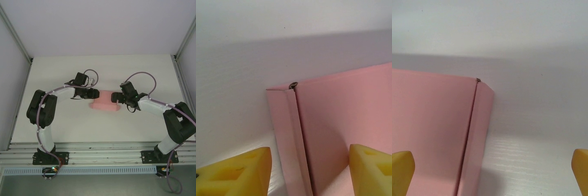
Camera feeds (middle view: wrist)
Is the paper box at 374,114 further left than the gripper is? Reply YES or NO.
NO.
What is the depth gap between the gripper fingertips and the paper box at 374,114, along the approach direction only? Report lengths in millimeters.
25
